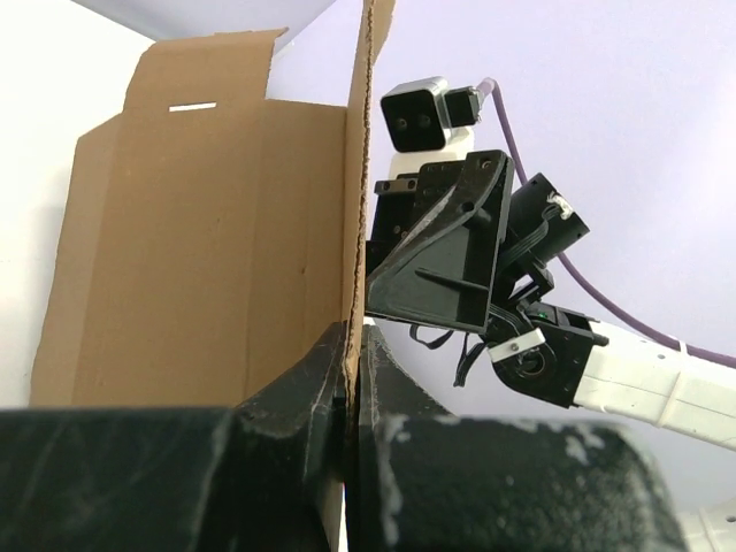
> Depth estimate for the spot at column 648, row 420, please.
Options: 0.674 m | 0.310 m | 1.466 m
0.310 m
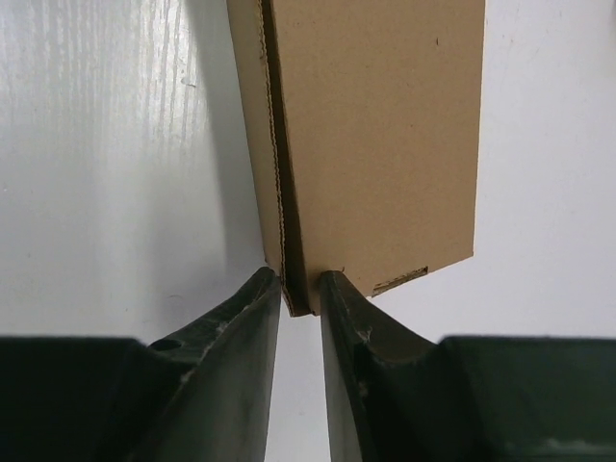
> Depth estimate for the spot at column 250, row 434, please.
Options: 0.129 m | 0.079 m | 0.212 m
0.079 m
